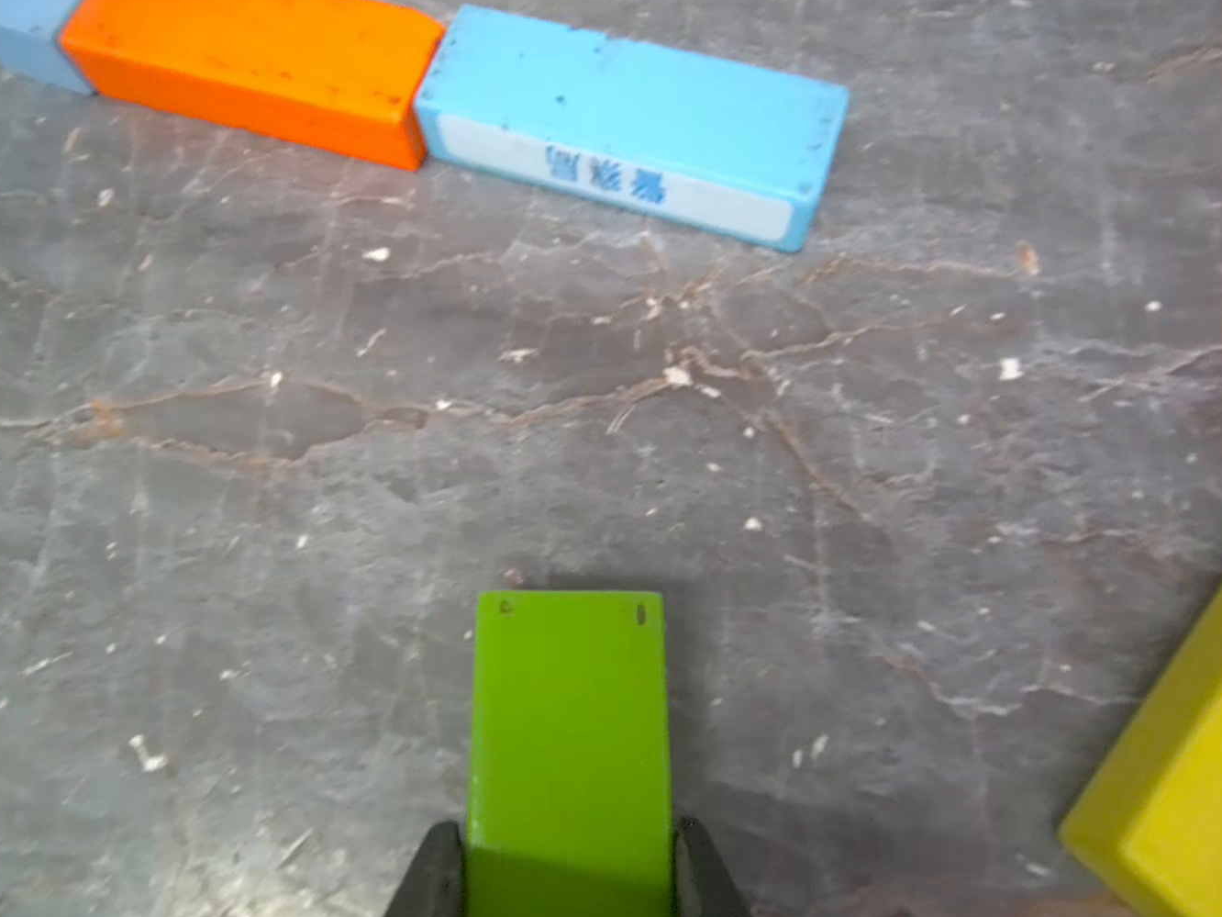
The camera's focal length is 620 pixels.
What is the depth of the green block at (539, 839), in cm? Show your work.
Real size ~ 2.9 cm
Endpoints: (466, 840), (672, 838)
Size in pixels = sqrt((672 - 466)**2 + (840 - 838)**2) = 206 px
Distance from the camera = focal length * real size / size in pixels = 620 * 2.9 / 206 = 8.7 cm
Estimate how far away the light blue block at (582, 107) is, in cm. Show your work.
Real size ~ 8.6 cm
Endpoints: (431, 67), (827, 172)
Size in pixels = sqrt((827 - 431)**2 + (172 - 67)**2) = 410 px
Distance from the camera = focal length * real size / size in pixels = 620 * 8.6 / 410 = 13.0 cm
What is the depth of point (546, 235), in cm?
13.7
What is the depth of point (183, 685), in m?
0.113
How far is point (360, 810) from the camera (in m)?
0.105
